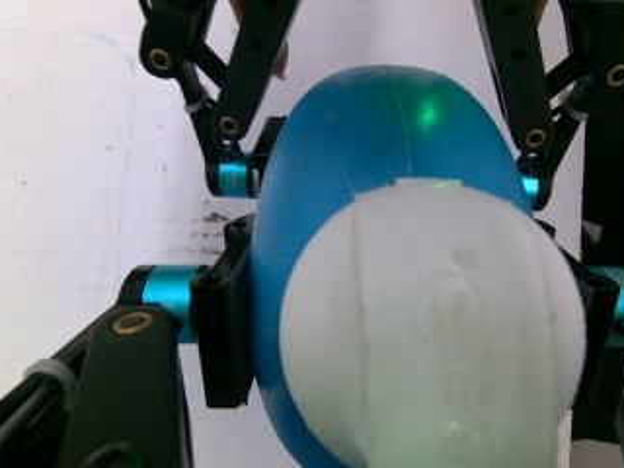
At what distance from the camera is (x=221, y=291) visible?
0.266 ft

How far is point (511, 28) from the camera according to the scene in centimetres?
9.5

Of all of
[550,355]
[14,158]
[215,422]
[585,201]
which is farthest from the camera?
[585,201]

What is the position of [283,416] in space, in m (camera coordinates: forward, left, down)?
(0.085, 0.005, 0.036)

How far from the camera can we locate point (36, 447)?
6.6 cm

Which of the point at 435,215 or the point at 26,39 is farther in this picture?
the point at 26,39

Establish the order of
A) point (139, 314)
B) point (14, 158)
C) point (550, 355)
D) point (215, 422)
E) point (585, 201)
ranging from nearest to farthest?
point (550, 355) < point (139, 314) < point (215, 422) < point (14, 158) < point (585, 201)

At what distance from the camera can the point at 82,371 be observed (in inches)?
2.52

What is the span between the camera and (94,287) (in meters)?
0.28

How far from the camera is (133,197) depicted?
286 millimetres

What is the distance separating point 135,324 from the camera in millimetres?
76

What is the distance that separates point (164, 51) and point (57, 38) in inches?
8.72

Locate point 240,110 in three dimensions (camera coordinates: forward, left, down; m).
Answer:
(0.136, 0.022, -0.039)

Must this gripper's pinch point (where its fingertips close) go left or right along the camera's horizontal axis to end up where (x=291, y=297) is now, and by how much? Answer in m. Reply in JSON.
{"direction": "left", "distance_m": 0.022}

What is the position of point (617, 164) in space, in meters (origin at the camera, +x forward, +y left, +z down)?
(0.375, -0.289, -0.066)

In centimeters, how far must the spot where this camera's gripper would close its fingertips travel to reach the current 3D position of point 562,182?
21.5

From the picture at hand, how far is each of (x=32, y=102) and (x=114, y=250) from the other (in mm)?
114

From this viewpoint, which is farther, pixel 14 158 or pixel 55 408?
pixel 14 158

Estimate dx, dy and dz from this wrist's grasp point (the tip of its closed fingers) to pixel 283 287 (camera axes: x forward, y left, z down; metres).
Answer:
(-0.032, 0.024, 0.003)

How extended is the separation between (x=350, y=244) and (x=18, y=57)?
0.33m

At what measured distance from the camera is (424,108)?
0.08 meters

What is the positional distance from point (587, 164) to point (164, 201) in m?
0.38

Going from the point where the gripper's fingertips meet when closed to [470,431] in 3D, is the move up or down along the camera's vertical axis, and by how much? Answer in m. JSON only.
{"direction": "down", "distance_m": 0.017}

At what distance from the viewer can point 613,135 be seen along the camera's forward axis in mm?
370

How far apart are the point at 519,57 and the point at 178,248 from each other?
23.1 cm

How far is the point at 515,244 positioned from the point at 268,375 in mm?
55

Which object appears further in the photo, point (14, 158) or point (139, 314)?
point (14, 158)
